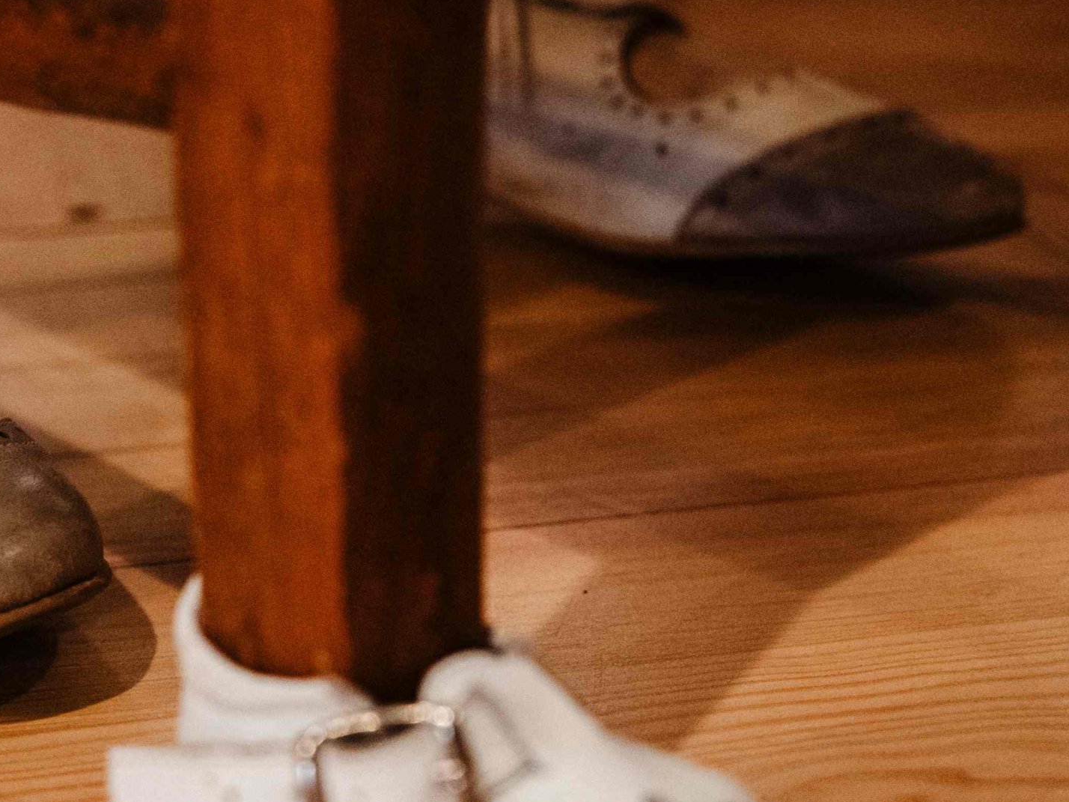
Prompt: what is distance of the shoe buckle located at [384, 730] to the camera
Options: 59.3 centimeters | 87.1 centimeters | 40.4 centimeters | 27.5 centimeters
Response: 40.4 centimeters

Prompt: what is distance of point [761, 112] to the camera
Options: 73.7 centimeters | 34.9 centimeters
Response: 73.7 centimeters

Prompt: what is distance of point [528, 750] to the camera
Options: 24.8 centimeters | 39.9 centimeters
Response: 39.9 centimeters

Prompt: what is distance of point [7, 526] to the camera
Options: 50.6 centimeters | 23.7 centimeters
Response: 50.6 centimeters

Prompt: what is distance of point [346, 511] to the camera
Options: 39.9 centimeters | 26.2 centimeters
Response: 39.9 centimeters

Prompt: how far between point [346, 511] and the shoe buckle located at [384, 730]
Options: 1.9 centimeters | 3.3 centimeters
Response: 3.3 centimeters

